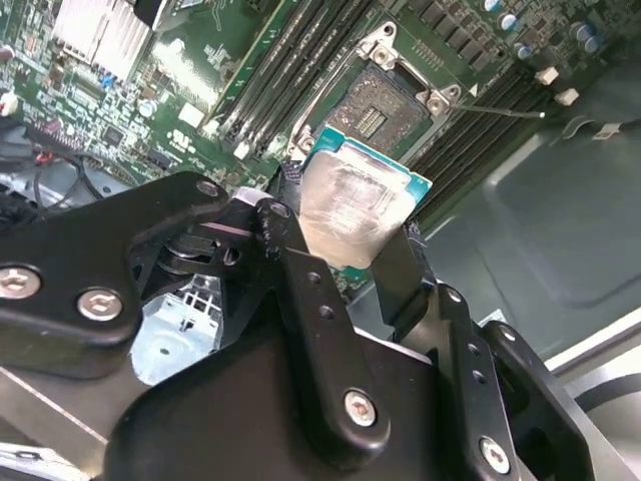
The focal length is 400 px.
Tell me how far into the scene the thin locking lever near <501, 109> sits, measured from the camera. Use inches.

Approximately 9.9 in.

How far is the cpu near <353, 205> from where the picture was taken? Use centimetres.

Approximately 14.3 cm.

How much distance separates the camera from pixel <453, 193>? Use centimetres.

Approximately 28.5 cm.

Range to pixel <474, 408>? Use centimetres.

Approximately 7.5 cm.

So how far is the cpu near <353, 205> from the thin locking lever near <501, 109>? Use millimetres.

Approximately 166 mm.

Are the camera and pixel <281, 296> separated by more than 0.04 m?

Yes.

